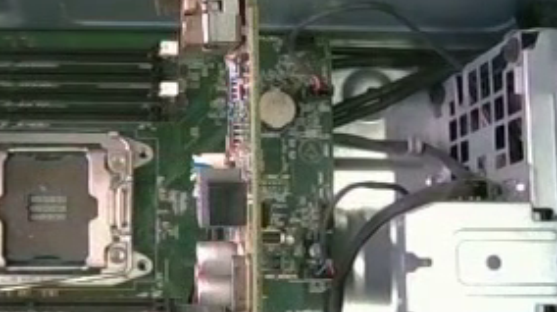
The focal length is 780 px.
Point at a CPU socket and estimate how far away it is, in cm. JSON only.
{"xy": [50, 197], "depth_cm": 38.3}
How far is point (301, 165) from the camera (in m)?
0.39
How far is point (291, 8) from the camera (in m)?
0.37
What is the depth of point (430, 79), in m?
0.41
